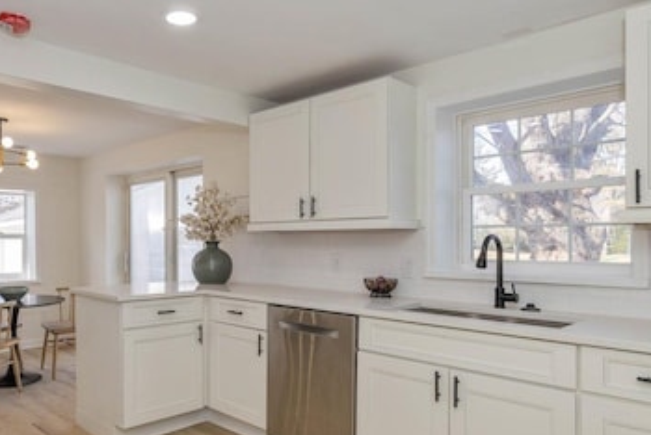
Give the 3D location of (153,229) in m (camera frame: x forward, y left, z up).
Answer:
(5.36, 1.92, -0.13)

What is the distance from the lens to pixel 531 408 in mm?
2253

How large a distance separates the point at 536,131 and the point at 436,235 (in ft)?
2.47

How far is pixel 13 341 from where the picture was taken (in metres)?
3.84

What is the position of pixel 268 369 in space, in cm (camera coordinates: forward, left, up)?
(308, 37, -93)

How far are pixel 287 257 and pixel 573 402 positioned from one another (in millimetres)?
2194

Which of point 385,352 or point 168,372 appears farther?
point 168,372

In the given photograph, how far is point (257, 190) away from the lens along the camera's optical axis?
3636 mm

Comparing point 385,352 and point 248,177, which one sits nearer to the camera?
point 385,352

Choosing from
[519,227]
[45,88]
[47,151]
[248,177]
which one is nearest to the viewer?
[45,88]

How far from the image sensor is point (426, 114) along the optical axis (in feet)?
10.7

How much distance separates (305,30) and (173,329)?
199 cm

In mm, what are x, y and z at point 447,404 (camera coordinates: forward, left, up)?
(2449, -525, -859)

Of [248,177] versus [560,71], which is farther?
[248,177]

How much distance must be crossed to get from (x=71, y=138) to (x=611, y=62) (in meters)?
4.39

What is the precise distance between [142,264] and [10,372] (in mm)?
1850

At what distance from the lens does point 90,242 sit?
5.87m

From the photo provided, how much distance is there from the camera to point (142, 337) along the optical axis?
303 centimetres

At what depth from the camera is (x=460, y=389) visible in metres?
2.41

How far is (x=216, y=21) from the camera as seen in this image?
250cm

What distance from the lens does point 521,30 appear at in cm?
290

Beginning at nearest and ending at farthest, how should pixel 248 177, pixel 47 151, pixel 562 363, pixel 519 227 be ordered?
pixel 562 363 → pixel 519 227 → pixel 248 177 → pixel 47 151

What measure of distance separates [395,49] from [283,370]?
1950 mm
